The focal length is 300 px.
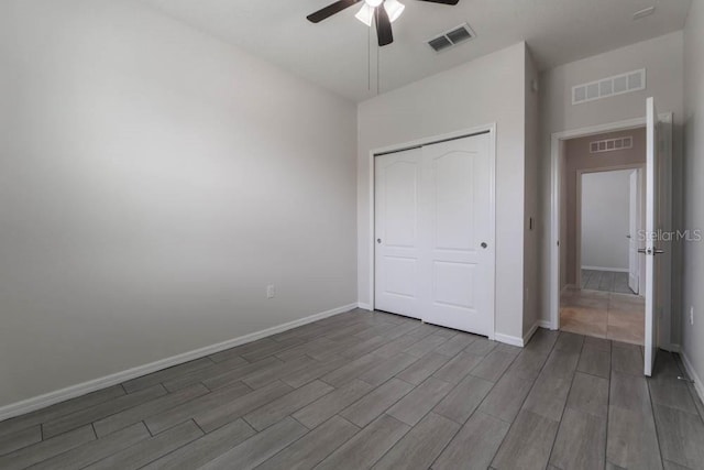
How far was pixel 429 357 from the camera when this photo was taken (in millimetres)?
2676

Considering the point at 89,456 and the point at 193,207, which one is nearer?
the point at 89,456

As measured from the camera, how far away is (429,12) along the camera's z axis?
243cm

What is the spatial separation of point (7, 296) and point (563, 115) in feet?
16.3

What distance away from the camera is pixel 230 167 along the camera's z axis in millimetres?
2893

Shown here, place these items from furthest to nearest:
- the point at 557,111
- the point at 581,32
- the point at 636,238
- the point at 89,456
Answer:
the point at 636,238
the point at 557,111
the point at 581,32
the point at 89,456

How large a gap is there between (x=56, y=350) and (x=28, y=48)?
1.97 m

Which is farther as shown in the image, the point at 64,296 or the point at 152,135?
the point at 152,135

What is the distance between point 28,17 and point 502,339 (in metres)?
4.47

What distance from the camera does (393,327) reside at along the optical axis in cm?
346

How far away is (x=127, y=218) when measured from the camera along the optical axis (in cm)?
228

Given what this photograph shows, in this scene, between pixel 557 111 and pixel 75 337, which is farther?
pixel 557 111

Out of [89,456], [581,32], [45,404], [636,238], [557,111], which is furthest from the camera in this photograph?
[636,238]

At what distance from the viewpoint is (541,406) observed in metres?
1.92

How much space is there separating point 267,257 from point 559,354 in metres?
2.95

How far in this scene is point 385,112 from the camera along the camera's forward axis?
3.94 m

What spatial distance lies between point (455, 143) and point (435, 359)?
2263mm

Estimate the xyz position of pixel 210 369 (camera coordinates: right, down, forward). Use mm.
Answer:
(-1177, 1118, 2480)

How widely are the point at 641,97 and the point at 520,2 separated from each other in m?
1.62

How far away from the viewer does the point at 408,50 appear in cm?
296

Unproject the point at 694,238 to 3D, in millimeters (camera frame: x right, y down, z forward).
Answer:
(2584, 25, 2246)

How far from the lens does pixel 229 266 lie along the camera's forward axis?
289 centimetres

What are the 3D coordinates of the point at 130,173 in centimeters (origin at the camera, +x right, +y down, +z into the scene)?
(-171, -47, 229)
